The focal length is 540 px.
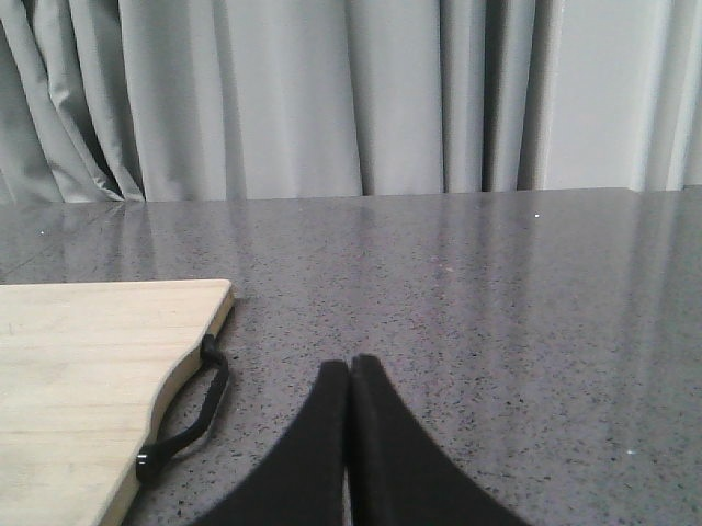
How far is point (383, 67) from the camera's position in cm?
66.9

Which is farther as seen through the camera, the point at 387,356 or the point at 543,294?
the point at 543,294

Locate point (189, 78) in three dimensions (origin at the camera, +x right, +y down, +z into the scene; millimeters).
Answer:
(-212, -222, 691)

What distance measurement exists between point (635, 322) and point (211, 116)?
0.556 meters

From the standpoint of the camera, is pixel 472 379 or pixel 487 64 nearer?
pixel 472 379

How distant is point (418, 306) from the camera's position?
38.8cm

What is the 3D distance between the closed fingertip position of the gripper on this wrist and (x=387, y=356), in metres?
0.209

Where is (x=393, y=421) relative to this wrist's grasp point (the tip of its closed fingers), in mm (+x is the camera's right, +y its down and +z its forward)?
(6, -4, -30)

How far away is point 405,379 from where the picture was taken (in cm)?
29.9

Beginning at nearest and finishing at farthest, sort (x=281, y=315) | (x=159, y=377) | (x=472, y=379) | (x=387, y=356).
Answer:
(x=159, y=377)
(x=472, y=379)
(x=387, y=356)
(x=281, y=315)

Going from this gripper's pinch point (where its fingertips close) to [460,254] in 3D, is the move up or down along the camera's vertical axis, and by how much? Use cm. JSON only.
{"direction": "up", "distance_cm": 2.9}

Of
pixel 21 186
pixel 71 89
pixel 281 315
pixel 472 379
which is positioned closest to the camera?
pixel 472 379

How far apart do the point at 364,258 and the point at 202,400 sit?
0.231 meters

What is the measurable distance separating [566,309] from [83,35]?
607 millimetres

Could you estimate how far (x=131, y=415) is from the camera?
0.812 ft

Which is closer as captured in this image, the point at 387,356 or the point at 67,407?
the point at 67,407

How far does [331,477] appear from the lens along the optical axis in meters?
0.072

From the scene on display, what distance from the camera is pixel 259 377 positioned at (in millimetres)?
304

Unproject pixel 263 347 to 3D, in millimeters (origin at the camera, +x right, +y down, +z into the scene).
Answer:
(-57, 61, 338)

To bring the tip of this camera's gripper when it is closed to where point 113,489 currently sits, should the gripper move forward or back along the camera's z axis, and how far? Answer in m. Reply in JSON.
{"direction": "forward", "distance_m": 0.087}

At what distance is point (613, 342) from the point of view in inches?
13.07

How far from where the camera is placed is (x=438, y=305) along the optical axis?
389mm

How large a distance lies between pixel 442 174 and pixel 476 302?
343mm

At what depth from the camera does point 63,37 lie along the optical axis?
2.076 ft

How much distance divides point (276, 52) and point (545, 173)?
1.224 feet

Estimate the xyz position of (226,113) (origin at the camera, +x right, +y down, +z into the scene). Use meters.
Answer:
(-0.168, -0.181, 0.707)
